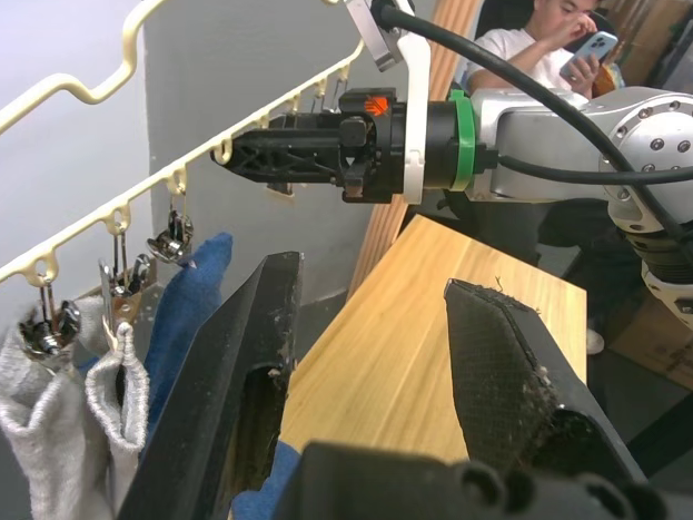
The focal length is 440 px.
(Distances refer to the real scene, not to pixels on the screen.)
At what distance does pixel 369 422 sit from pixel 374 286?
203 mm

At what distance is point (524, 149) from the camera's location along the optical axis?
22.1 centimetres

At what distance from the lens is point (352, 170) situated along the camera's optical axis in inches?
8.79

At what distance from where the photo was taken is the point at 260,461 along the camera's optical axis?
6.7cm

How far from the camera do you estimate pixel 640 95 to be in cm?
20.7

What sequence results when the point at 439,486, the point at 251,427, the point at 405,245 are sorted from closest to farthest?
1. the point at 439,486
2. the point at 251,427
3. the point at 405,245

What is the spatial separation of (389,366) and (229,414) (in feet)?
1.32

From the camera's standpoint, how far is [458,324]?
9.5 cm

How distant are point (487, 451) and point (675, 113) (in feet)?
0.67

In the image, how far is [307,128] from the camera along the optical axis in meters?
0.23

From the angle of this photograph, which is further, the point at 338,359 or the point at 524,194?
the point at 338,359

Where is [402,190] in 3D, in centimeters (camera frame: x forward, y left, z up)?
(23.8, -3.0, 3.7)

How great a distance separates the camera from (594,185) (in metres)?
0.20

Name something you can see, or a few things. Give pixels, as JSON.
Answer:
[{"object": "phone", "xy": [597, 46]}]

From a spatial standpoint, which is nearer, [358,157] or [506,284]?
[358,157]

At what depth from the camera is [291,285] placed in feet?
0.27

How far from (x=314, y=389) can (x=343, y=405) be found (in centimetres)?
3.3

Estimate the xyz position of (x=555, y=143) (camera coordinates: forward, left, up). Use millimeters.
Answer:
(213, -103, 57)
